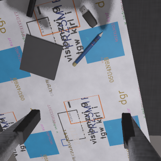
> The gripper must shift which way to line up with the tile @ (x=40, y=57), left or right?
left
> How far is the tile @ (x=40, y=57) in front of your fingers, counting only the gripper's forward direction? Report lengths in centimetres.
21.6 centimetres
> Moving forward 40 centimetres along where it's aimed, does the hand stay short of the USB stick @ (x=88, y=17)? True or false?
false
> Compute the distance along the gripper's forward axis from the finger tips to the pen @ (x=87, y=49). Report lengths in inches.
8.4 inches
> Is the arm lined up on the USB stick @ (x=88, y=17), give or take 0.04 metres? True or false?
false
